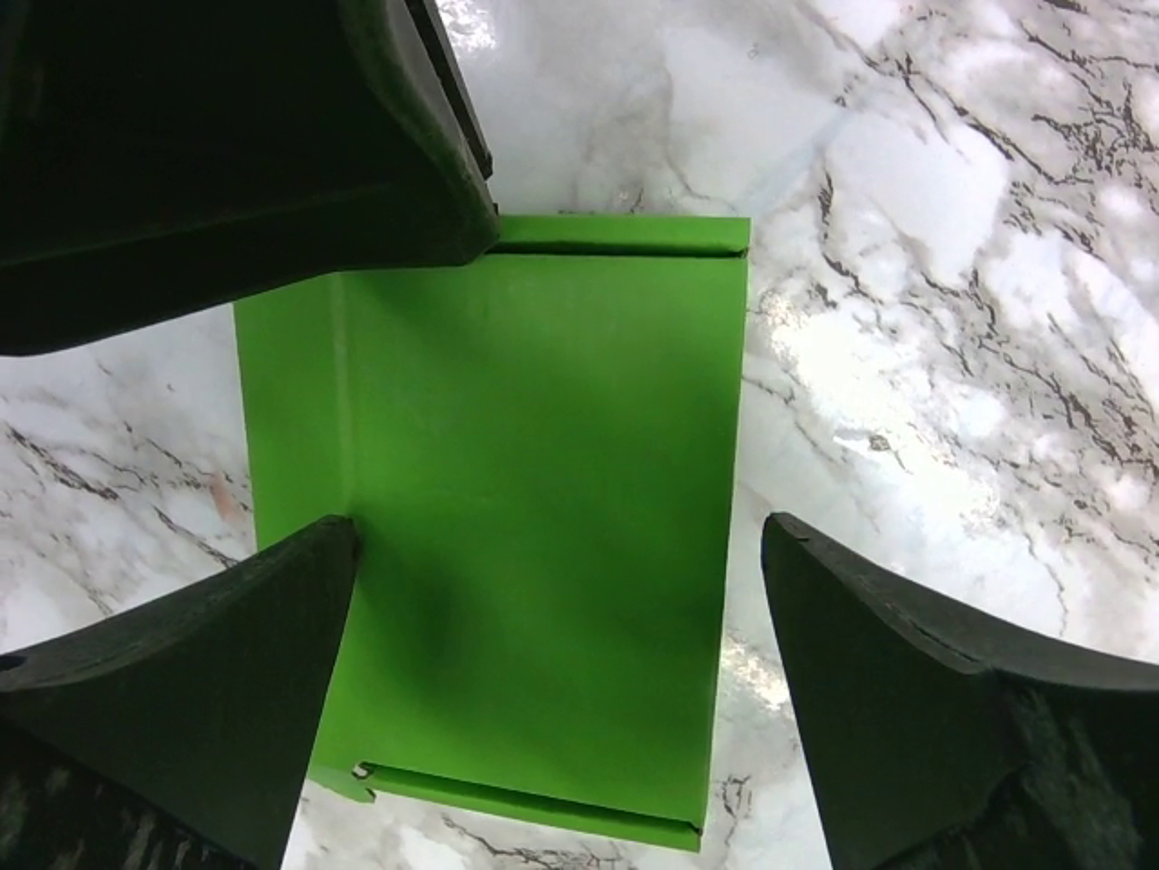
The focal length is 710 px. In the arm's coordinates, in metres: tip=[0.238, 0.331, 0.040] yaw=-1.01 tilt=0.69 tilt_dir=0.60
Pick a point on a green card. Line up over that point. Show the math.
Green card: pixel (517, 415)
Spot straight below the gripper: (555, 532)
Offset right in the image ≈ -0.006 m
Offset up in the image ≈ 0.026 m
Image right, in the arm's axes = (cos(yaw), sin(yaw)) = (cos(-1.01), sin(-1.01)) = (0.532, -0.847)
Image up, in the arm's axes = (-sin(yaw), cos(yaw)) = (0.847, 0.532)
Move = offset right × image right + offset up × image up = -0.006 × (0.532, -0.847) + 0.026 × (0.847, 0.532) = (0.019, 0.019) m
New position = tip + move = (0.238, 0.331) + (0.019, 0.019) = (0.257, 0.350) m
Length of the move = √(0.019² + 0.019²) = 0.027 m
Already lined up (within 0.02 m)? 0.027 ≥ 0.02, so no
